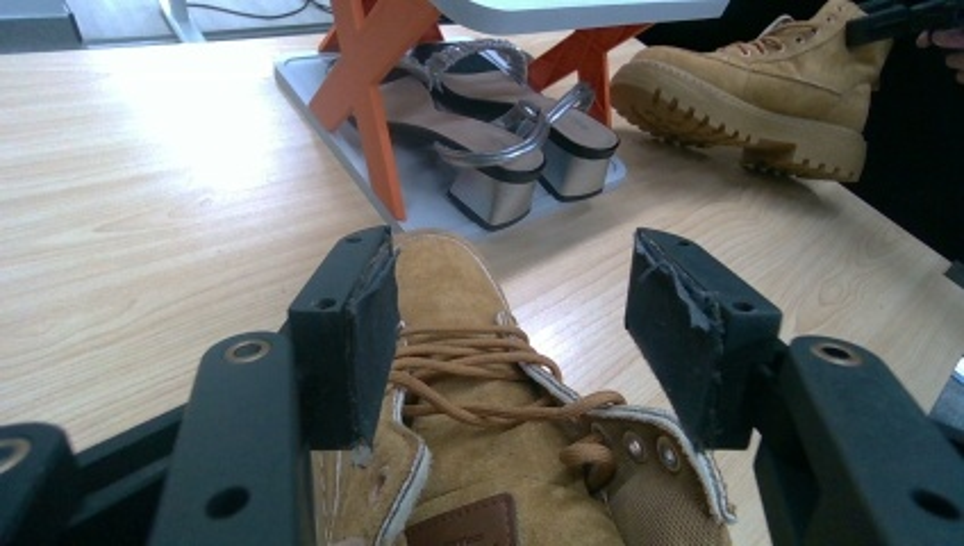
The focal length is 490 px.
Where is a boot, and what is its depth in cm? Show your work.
Location: (767, 96)
Endpoints: (647, 49), (869, 100)
Apparent size = √((869 − 647)² + (100 − 49)²) = 228 px
Actual size ≈ 22.7 cm
Depth = focal length × actual size / apparent size = 490 × 22.7 / 228 = 48.8 cm
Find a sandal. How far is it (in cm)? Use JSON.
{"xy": [476, 69], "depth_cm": 49.2}
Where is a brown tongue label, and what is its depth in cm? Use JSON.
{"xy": [476, 524], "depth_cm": 14.6}
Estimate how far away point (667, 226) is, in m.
0.44
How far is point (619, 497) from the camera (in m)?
0.15
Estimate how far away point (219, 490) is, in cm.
5.1
